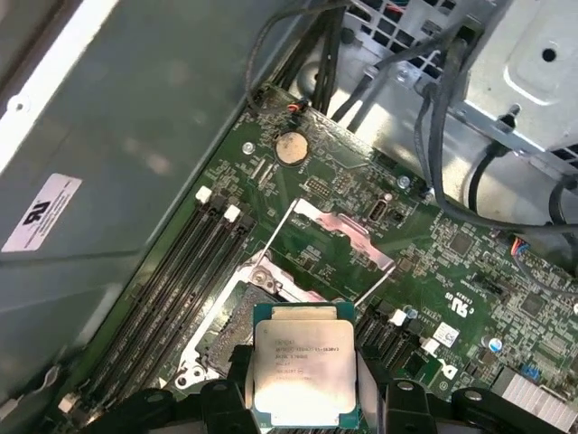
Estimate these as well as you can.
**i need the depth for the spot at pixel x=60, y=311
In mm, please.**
It's 173 mm away.

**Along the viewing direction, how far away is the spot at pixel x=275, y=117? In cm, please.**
Maybe 23.1 cm.

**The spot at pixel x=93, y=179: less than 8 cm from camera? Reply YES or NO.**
NO

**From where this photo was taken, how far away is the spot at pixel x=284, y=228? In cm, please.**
Its depth is about 22.8 cm.

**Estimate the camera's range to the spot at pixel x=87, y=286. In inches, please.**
Approximately 7.2 in.

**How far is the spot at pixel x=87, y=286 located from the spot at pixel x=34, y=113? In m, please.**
Roughly 0.125 m in a straight line.

